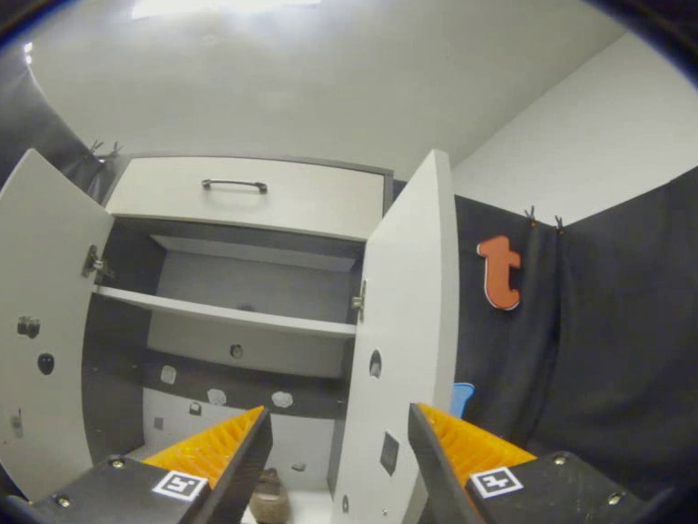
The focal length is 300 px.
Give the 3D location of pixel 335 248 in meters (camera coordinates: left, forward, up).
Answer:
(0.024, 0.512, 0.027)

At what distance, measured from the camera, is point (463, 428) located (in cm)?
10.7

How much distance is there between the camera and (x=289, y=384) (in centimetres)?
61.2

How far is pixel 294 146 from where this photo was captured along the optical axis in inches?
103.24

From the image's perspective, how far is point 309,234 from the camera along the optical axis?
47.3 centimetres

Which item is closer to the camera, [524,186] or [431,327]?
[431,327]

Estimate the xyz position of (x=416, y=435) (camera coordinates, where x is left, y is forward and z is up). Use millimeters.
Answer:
(-34, 118, -96)

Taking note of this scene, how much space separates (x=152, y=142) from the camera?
2.262 metres

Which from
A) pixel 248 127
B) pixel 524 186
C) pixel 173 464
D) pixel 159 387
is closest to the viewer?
pixel 173 464

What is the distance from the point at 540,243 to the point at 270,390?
1.083m

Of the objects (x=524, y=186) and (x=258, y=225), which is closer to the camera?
(x=258, y=225)

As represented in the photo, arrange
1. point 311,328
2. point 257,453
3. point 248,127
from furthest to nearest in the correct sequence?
point 248,127 > point 311,328 > point 257,453

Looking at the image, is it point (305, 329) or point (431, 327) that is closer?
point (431, 327)

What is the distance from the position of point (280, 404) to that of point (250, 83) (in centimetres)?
242.9

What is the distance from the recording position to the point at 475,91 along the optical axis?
72.46 inches

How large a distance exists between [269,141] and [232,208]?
97.26 inches

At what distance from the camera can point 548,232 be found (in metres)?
1.011

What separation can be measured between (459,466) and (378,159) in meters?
3.010

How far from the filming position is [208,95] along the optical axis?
6.133 feet

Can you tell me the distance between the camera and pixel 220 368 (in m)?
0.597

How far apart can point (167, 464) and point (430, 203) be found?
0.251 meters

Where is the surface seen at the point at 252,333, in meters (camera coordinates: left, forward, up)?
(0.228, 0.644, -0.190)

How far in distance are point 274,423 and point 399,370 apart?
518 millimetres
